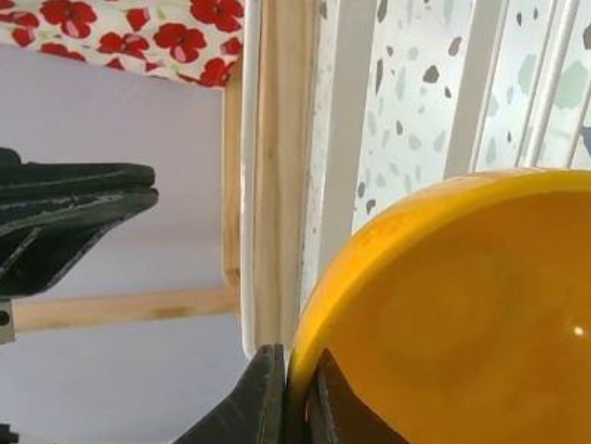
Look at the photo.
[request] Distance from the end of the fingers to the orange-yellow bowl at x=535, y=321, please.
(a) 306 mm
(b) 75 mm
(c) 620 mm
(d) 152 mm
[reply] b
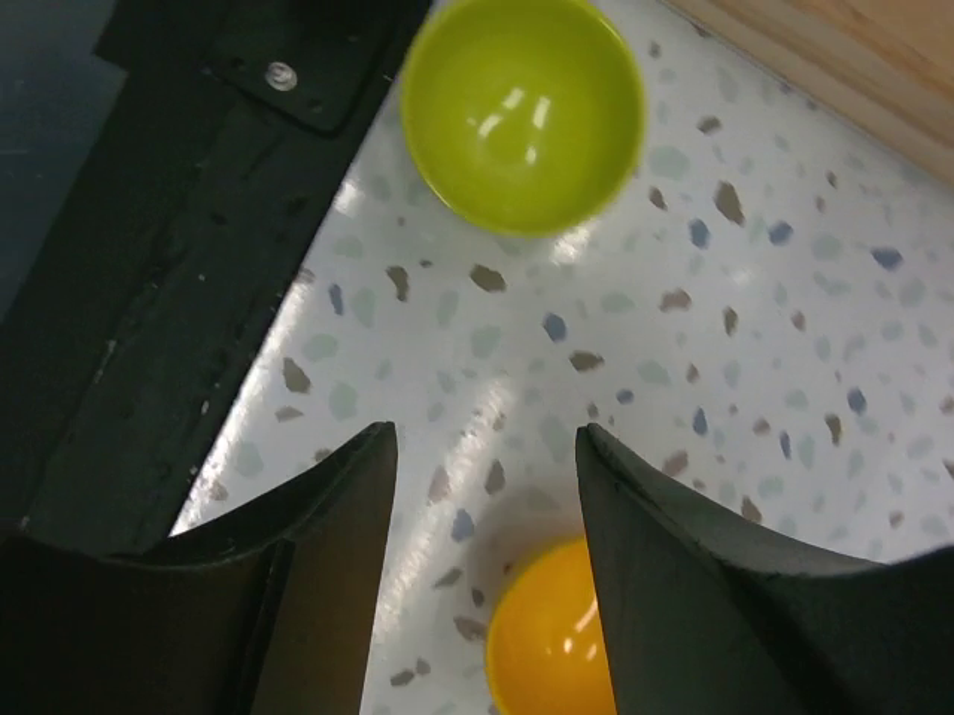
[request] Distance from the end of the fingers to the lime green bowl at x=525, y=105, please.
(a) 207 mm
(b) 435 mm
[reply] a
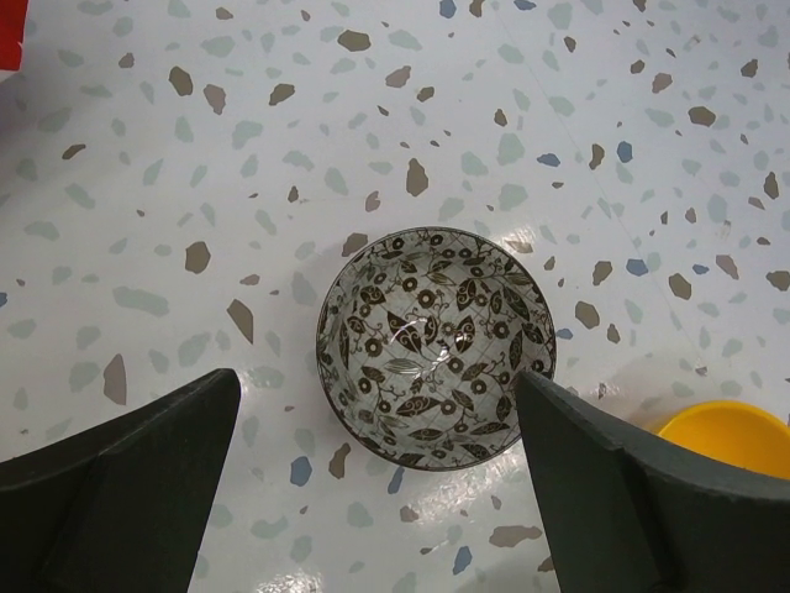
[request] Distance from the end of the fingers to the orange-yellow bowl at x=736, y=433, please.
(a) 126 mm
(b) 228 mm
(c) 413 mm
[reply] b
